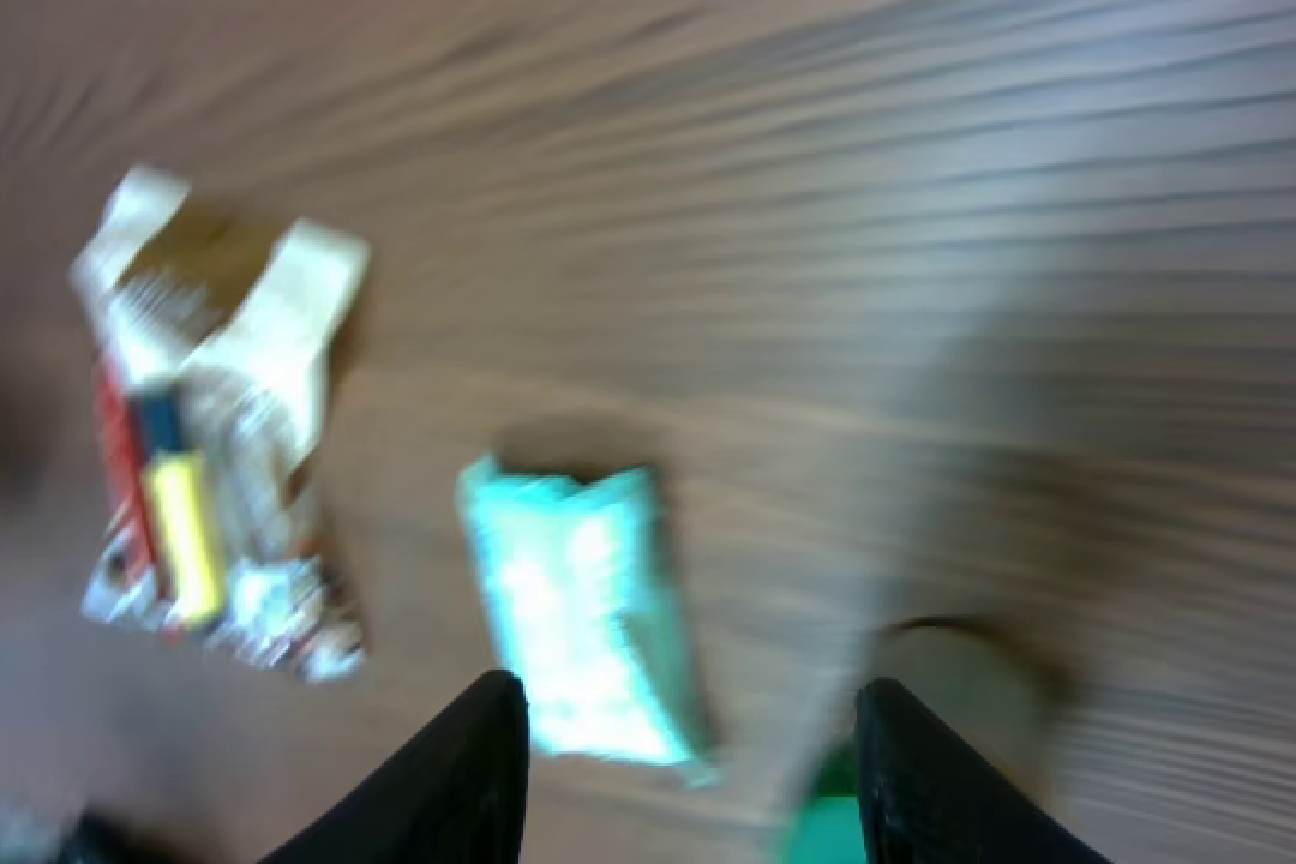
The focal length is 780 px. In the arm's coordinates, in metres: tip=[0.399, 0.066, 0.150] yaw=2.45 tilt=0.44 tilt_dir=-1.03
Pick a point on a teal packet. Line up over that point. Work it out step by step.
Teal packet: at (579, 596)
Going straight down, the gripper lands at: (914, 408)
Error right in the image ~ -0.106 m
Error up in the image ~ -0.075 m
Image right, in the arm's axes = (cos(yaw), sin(yaw)) = (cos(2.45), sin(2.45)) = (-0.770, 0.638)
Image up, in the arm's axes = (-sin(yaw), cos(yaw)) = (-0.638, -0.770)
Move = error right * image right + error up * image up = -0.106 * (-0.770, 0.638) + (-0.075) * (-0.638, -0.770) = (0.129, -0.010) m
New position = tip + move = (0.399, 0.066) + (0.129, -0.010) = (0.528, 0.056) m
Distance to move = sqrt(0.129**2 + (-0.010)**2) = 0.129 m
Lined up already (within 0.02 m)? 0.129 >= 0.02, so no
